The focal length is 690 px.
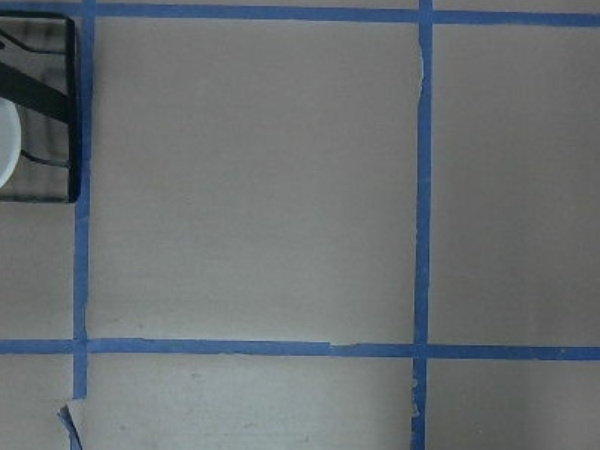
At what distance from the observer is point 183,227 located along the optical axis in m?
0.505

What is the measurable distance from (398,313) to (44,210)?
262 mm

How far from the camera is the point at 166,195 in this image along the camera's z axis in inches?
19.98

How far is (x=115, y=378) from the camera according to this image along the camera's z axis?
0.502 m

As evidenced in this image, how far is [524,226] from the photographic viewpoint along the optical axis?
484mm

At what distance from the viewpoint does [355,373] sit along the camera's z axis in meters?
0.487

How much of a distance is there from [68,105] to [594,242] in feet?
1.258

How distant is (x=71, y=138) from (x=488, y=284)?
1.024 feet

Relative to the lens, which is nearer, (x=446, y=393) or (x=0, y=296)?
(x=446, y=393)

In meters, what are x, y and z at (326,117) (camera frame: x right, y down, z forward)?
(0.020, -0.077, 0.502)

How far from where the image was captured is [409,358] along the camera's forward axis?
485mm

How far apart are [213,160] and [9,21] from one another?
172mm

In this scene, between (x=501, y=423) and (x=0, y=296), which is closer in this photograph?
(x=501, y=423)

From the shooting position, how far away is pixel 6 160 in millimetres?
437

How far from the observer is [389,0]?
1.651 ft

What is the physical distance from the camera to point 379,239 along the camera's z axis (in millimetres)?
493

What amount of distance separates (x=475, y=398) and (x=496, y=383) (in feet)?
0.060

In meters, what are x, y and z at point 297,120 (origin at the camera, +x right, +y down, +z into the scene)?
(-0.002, -0.074, 0.503)

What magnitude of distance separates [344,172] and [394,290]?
0.300 feet

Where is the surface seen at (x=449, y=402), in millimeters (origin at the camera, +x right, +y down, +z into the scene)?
(106, 127, 480)
